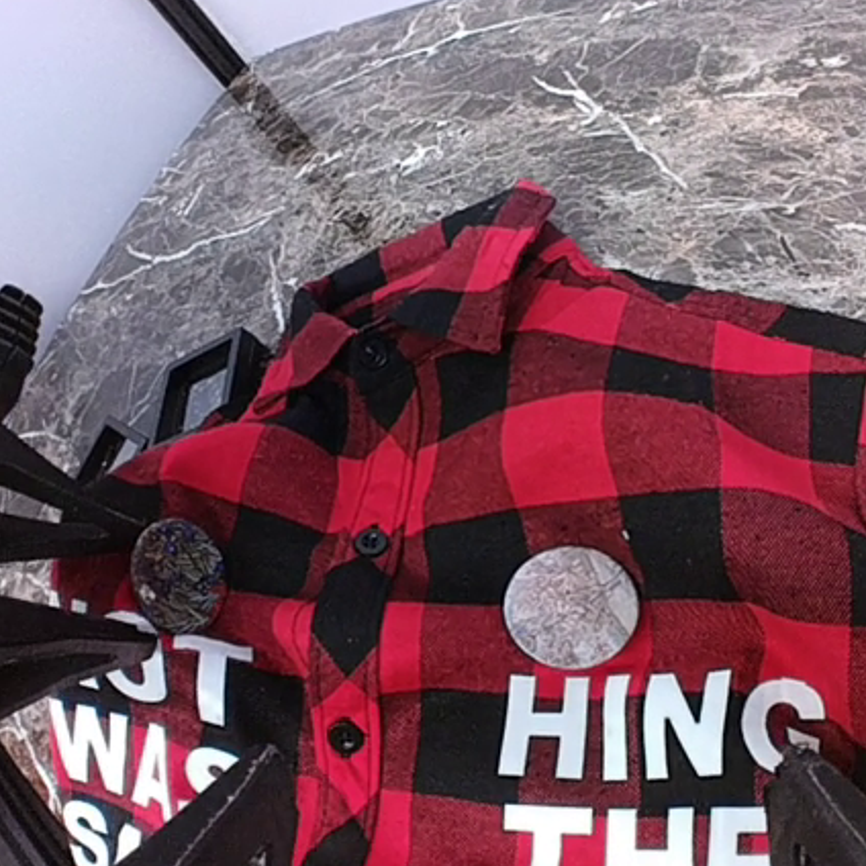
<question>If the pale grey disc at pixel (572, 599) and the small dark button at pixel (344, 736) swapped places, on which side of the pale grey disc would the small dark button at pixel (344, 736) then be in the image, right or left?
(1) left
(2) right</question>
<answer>(2)</answer>
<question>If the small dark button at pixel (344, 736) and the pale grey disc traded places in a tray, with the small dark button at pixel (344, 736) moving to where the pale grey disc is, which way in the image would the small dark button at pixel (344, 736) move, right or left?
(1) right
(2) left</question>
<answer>(1)</answer>
